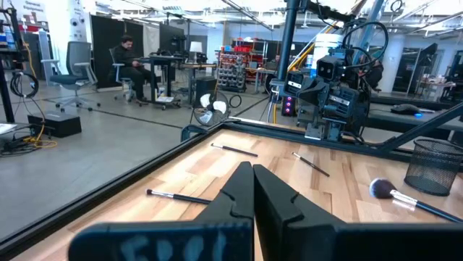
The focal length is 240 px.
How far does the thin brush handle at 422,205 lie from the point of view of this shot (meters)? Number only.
0.354
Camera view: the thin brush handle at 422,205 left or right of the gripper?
right
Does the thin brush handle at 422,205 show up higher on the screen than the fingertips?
no
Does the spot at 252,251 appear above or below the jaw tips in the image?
below
